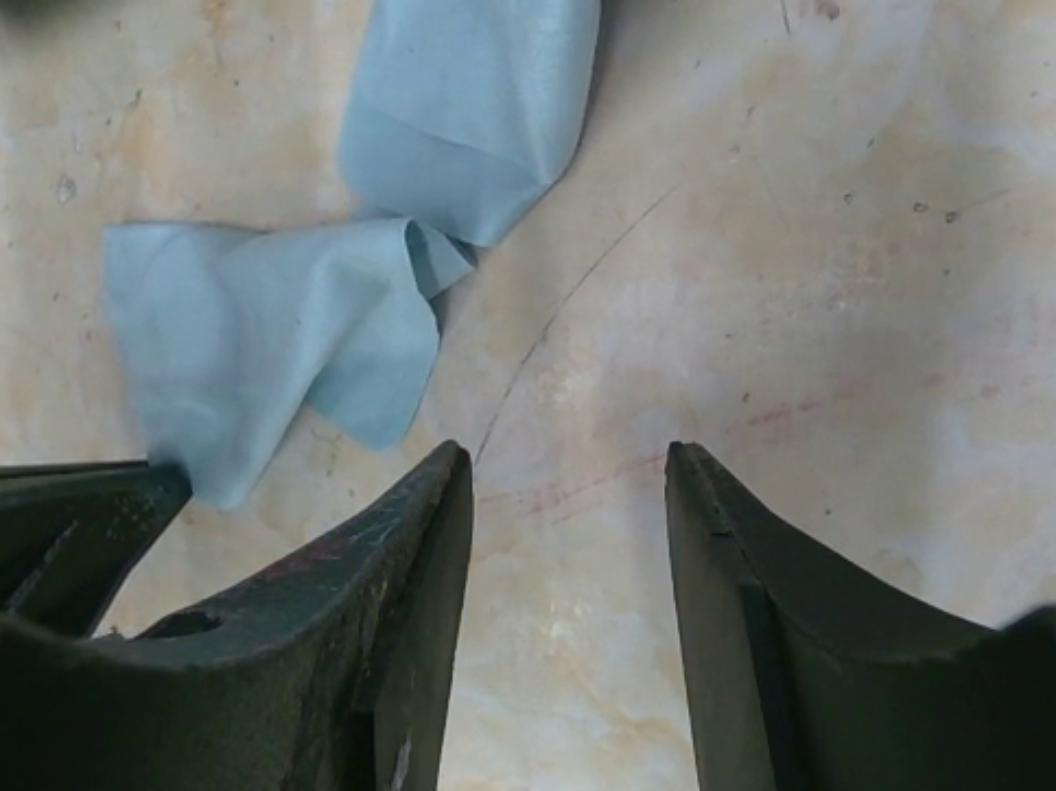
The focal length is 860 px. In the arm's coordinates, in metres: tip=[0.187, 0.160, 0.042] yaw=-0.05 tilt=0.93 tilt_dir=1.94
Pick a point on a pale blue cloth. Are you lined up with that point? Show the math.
Pale blue cloth: pixel (464, 95)
Going straight down, the gripper lands at: (652, 432)
Error right in the picture ≈ -0.043 m
Error up in the picture ≈ 0.072 m
Picture right, in the arm's axes = (cos(yaw), sin(yaw)) = (cos(-0.05), sin(-0.05)) = (0.999, -0.050)
Picture up, in the arm's axes = (-sin(yaw), cos(yaw)) = (0.050, 0.999)
Move = error right × picture right + error up × picture up = -0.043 × (0.999, -0.050) + 0.072 × (0.050, 0.999) = (-0.039, 0.074) m
Goal = tip + move = (0.187, 0.160) + (-0.039, 0.074) = (0.148, 0.234) m
Distance to move = √((-0.039)² + 0.074²) = 0.084 m
Lined up (within 0.02 m)? 0.084 ≥ 0.02, so no
